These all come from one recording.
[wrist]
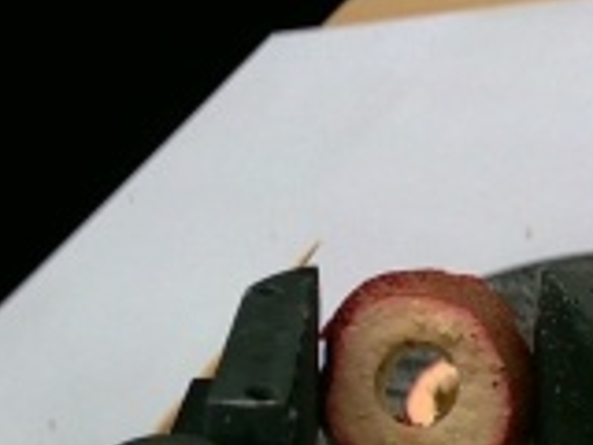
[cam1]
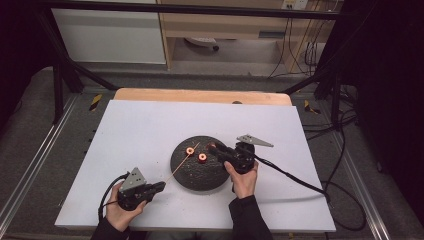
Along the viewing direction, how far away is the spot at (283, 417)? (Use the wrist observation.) 2.9 inches
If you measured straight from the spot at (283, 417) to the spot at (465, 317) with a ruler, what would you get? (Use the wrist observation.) 1.4 inches
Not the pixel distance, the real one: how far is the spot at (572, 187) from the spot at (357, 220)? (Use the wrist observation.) 4.1 inches
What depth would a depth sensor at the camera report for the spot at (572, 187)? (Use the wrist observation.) 12.2 inches
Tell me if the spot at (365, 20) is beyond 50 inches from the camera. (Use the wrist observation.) Nope
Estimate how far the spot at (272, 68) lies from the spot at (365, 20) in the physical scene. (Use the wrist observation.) 2.9 inches
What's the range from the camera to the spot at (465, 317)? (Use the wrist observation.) 4.0 inches
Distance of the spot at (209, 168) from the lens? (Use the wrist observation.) 20.3 inches
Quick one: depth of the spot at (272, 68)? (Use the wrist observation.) 23.5 inches
